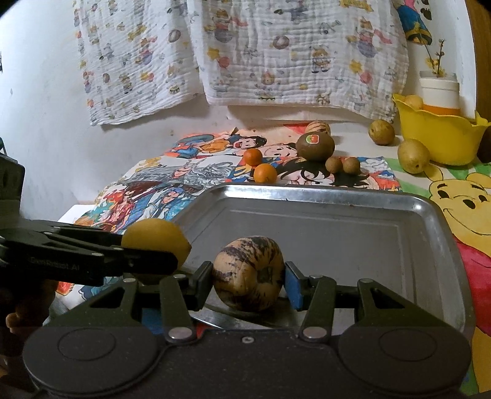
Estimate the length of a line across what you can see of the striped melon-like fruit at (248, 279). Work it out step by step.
Actual size ≈ 4.5 cm
Edge pixels: (248, 236), (248, 312)
Size in pixels = 312 − 236 = 76 px
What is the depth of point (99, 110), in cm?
63.4
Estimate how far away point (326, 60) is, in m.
0.381
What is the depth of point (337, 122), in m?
0.475
